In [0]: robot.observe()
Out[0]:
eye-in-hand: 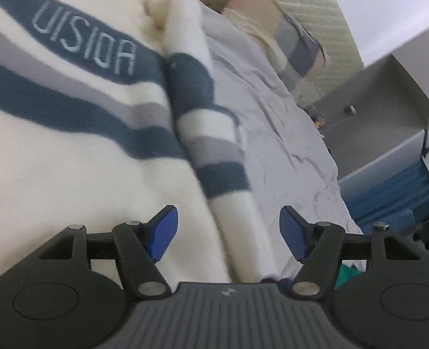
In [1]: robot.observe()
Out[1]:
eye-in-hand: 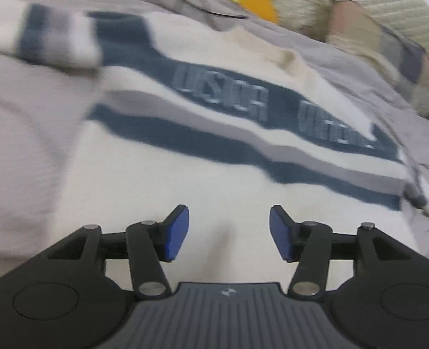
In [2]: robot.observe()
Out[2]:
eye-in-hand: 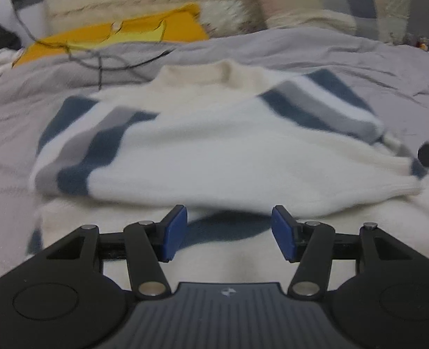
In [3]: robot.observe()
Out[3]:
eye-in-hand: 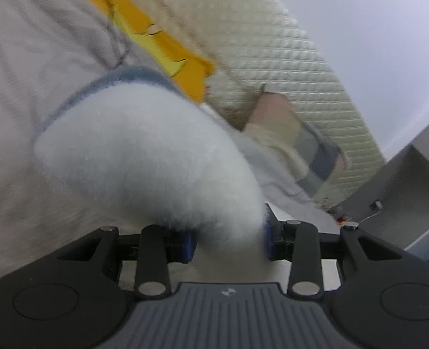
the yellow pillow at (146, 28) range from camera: 761 millimetres
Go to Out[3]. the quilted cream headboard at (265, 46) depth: 993 millimetres
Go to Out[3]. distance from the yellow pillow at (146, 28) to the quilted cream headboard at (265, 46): 503 millimetres
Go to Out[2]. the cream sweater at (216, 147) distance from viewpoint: 274 millimetres
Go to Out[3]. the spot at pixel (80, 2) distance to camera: 484 millimetres
